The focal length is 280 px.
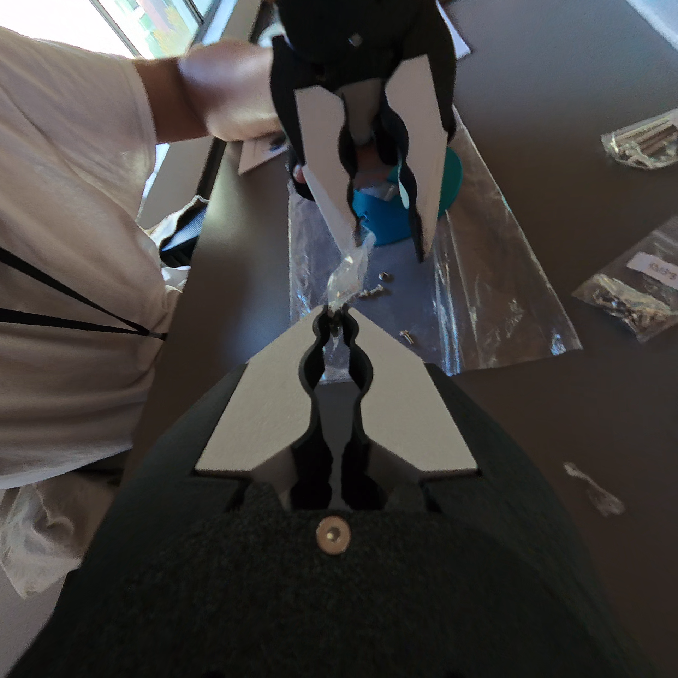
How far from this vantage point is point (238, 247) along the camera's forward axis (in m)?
0.31

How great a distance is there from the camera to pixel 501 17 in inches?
11.28

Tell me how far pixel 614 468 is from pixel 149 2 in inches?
152.56

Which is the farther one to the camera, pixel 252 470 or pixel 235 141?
pixel 235 141

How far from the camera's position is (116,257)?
0.37m

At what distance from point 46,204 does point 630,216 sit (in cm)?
50.2

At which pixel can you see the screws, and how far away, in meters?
(375, 291), 0.211 meters

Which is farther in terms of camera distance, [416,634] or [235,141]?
[235,141]

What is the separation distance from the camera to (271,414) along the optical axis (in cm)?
7.7

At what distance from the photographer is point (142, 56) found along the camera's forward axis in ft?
6.83

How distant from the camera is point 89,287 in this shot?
0.34 meters

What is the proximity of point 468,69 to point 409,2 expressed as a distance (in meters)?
0.18

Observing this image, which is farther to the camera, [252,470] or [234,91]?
[234,91]

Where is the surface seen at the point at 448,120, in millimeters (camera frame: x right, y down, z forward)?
(56, -111, 145)

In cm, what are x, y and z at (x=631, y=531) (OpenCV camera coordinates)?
(11.7, 7.7, 11.4)

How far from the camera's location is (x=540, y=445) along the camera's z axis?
5.38 inches

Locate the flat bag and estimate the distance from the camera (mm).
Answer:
[495, 293], 175 mm

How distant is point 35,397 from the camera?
0.955 feet

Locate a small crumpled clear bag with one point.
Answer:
(352, 264)

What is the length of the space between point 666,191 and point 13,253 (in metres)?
0.52
